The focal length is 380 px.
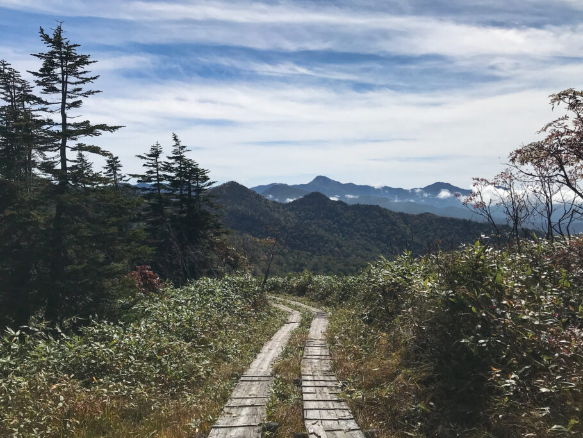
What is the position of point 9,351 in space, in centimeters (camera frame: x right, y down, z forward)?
(-623, 294, 834)

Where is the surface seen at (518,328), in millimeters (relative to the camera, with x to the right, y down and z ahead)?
(3312, 1603, 5593)

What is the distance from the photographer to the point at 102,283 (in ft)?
63.5

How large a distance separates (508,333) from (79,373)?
7645 mm

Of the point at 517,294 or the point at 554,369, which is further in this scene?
the point at 517,294

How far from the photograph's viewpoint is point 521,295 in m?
6.21

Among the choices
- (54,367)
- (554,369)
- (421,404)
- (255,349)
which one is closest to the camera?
(554,369)

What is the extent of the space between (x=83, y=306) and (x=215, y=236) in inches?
783

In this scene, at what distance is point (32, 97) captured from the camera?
20828 millimetres

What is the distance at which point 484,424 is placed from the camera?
529 centimetres

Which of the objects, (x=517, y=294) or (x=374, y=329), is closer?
(x=517, y=294)

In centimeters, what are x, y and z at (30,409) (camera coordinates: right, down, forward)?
(-398, 290, 573)

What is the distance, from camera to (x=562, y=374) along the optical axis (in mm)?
4754

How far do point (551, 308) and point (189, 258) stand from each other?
99.6 ft

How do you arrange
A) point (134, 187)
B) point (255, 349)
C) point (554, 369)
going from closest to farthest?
point (554, 369) → point (255, 349) → point (134, 187)

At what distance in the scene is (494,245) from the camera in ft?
35.2

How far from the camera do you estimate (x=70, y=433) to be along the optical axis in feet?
17.9

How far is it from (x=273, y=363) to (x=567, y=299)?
19.8 ft

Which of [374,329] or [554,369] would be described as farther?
[374,329]

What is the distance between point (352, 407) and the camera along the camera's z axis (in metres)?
6.28

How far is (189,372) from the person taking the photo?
8.24 meters

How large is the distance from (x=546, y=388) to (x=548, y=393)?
381mm

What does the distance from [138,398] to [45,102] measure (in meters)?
18.1
